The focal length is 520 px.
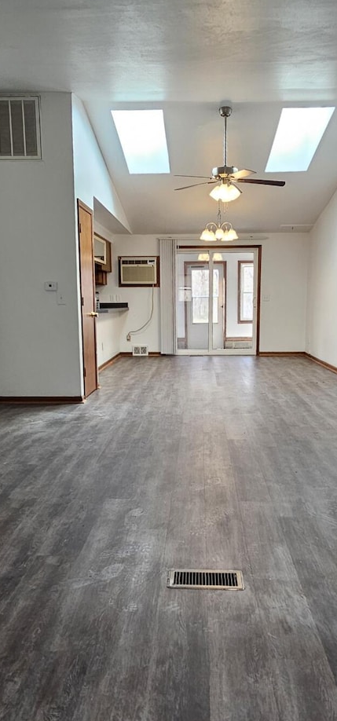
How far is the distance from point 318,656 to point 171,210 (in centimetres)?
799

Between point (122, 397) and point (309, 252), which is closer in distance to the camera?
point (122, 397)

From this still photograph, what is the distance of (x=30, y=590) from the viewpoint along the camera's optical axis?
203cm

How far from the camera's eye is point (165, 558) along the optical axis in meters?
2.26

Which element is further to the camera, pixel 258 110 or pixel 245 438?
pixel 258 110

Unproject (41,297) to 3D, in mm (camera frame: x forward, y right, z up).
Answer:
(5578, -1354, 661)

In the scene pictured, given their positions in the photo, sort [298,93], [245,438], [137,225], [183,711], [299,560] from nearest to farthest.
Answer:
[183,711]
[299,560]
[245,438]
[298,93]
[137,225]

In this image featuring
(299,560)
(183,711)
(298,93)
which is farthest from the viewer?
(298,93)

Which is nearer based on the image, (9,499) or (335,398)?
(9,499)

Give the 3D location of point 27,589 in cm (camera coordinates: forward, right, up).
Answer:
(204, -57, -93)

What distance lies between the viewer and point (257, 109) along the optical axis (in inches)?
245

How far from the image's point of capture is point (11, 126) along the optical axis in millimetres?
5366

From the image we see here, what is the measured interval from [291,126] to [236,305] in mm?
4030

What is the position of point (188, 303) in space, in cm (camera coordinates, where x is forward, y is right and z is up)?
(998, 40, 107)

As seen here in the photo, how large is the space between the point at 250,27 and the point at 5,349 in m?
3.74

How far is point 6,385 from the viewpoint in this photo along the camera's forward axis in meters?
5.73

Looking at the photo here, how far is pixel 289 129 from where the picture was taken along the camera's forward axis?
7.16 metres

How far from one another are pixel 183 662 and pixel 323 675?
0.44 metres

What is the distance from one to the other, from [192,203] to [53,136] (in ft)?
11.7

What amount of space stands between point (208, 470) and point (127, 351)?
6.73 meters

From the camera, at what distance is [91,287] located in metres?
6.31

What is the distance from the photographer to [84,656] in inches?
64.1

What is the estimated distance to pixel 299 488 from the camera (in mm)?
3091
